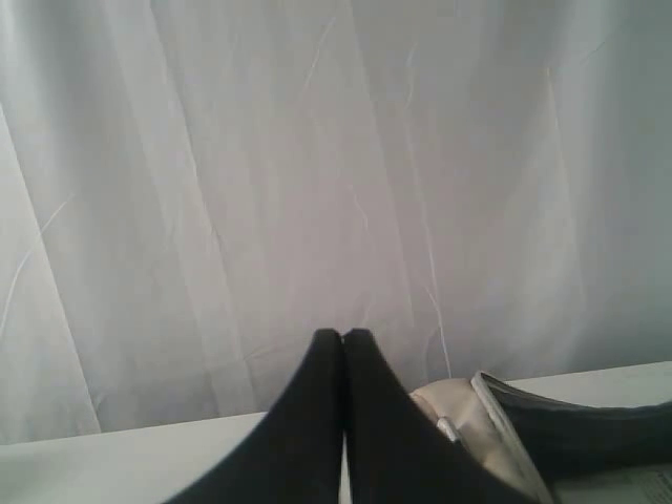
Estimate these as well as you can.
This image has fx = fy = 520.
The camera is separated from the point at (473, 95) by 0.71 m.
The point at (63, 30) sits 0.70 m from the camera.
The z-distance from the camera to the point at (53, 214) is 0.76 m.
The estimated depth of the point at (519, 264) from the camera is 0.77 m.
